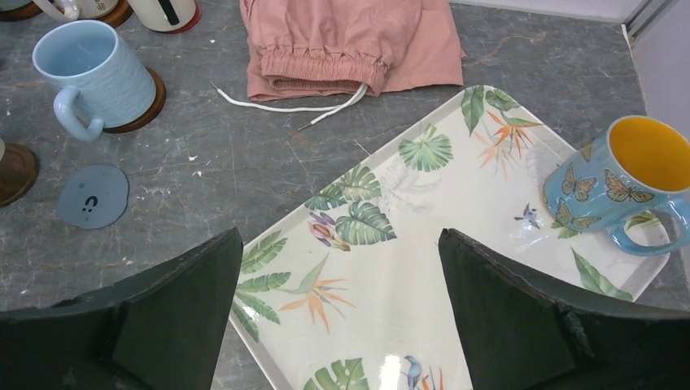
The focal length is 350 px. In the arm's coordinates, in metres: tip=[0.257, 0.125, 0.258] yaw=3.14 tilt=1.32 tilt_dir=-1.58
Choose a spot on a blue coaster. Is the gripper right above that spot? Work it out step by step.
Blue coaster: pixel (92, 202)
Going straight down, the gripper lands at: (340, 308)
Gap right in the image ≈ -0.297 m
Gap up in the image ≈ 0.121 m
Image right, in the arm's axes = (cos(yaw), sin(yaw)) = (cos(3.14), sin(3.14)) = (-1.000, 0.002)
Image up, in the arm's axes = (-sin(yaw), cos(yaw)) = (-0.002, -1.000)
Move = gap right * image right + gap up * image up = -0.297 * (-1.000, 0.002) + 0.121 * (-0.002, -1.000) = (0.297, -0.122) m
Goal = tip + move = (0.257, 0.125) + (0.297, -0.122) = (0.554, 0.003) m
Length of the move = sqrt(0.297^2 + (-0.122)^2) = 0.321 m
Lined up (within 0.02 m)? 0.321 >= 0.02, so no
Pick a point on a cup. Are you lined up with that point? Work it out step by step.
Cup: pixel (624, 178)
Going straight down, the gripper lands at: (340, 308)
Gap right in the image ≈ 0.257 m
Gap up in the image ≈ 0.098 m
Image right, in the arm's axes = (cos(yaw), sin(yaw)) = (cos(3.14), sin(3.14)) = (-1.000, 0.002)
Image up, in the arm's axes = (-sin(yaw), cos(yaw)) = (-0.002, -1.000)
Move = gap right * image right + gap up * image up = 0.257 * (-1.000, 0.002) + 0.098 * (-0.002, -1.000) = (-0.257, -0.097) m
Goal = tip + move = (0.257, 0.125) + (-0.257, -0.097) = (0.000, 0.028) m
Length of the move = sqrt((-0.257)^2 + (-0.097)^2) = 0.275 m
Lined up (within 0.02 m)? 0.275 >= 0.02, so no
